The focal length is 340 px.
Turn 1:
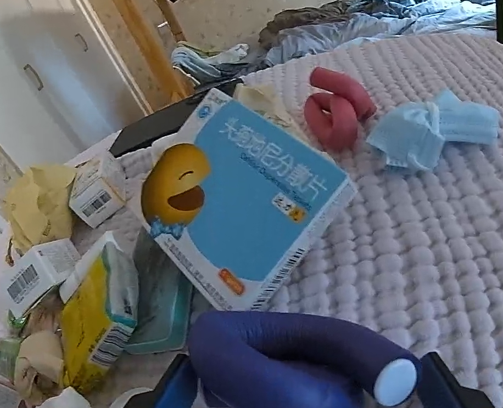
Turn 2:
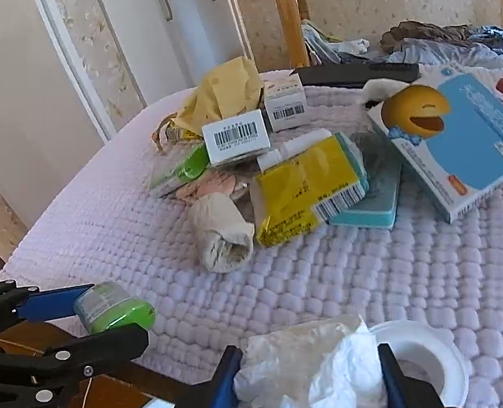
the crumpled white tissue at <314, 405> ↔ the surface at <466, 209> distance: 0.146 m
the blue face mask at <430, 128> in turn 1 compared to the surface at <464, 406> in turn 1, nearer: the surface at <464, 406> in turn 1
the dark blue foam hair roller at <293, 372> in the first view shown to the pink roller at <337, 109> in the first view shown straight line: 0.157 m
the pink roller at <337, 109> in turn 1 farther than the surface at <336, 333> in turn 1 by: 0.098 m
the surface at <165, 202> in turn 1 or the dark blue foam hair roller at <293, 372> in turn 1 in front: the dark blue foam hair roller at <293, 372> in turn 1
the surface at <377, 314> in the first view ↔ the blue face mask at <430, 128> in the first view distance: 0.096 m
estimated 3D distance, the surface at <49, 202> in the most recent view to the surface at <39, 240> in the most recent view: 0.718 m
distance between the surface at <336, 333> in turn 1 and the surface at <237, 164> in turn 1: 0.081 m
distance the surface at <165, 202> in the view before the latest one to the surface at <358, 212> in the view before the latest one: 0.093 m
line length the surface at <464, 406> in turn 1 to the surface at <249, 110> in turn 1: 0.138 m
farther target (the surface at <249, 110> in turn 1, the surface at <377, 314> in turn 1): the surface at <249, 110> in turn 1
